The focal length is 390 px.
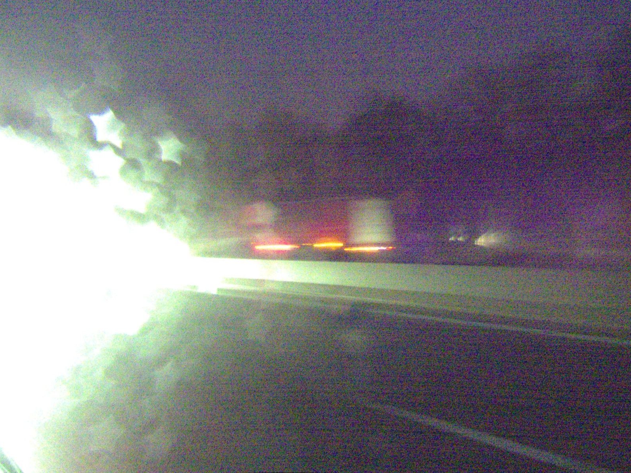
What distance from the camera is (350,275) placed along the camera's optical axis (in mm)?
10075

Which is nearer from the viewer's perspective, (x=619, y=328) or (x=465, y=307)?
(x=619, y=328)

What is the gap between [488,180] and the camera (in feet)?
125

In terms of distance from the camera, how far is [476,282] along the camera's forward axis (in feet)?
26.9

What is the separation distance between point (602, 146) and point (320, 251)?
3298 cm

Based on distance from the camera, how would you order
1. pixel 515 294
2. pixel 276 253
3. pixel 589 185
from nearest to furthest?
pixel 515 294
pixel 276 253
pixel 589 185

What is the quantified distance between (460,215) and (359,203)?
16.5 meters

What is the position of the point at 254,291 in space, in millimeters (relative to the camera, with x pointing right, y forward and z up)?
(-1843, 11786, -1613)

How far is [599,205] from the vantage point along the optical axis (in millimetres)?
30777

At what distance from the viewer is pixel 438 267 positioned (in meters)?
8.77

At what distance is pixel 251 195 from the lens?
75560 millimetres

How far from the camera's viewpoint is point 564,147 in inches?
1700

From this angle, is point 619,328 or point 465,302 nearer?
point 619,328

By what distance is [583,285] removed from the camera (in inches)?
281

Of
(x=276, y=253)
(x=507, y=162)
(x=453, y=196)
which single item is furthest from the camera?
(x=507, y=162)

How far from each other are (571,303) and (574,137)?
43.3 metres

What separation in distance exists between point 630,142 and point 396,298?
1687 inches

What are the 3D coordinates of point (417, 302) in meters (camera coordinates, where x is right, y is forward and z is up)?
(2.22, 8.78, -1.41)

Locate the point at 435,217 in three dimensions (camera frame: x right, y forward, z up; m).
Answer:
(11.28, 37.95, 1.75)

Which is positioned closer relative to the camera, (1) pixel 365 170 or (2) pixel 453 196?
(2) pixel 453 196

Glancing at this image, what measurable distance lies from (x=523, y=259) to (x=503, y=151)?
4369 centimetres

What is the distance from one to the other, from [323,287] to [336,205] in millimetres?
15132

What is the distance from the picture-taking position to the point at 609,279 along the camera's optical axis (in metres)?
6.93
